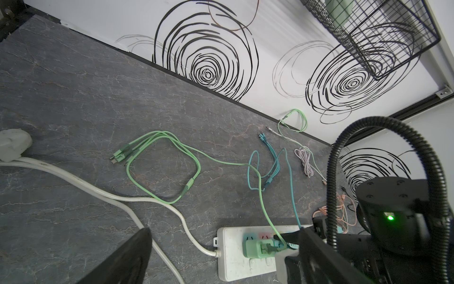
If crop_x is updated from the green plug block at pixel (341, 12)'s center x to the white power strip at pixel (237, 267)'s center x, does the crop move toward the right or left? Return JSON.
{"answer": "left"}
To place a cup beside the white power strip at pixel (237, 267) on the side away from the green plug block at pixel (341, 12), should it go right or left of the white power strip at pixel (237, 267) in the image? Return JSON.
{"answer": "left"}
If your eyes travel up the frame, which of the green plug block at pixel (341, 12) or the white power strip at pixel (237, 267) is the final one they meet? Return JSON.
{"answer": "the green plug block"}
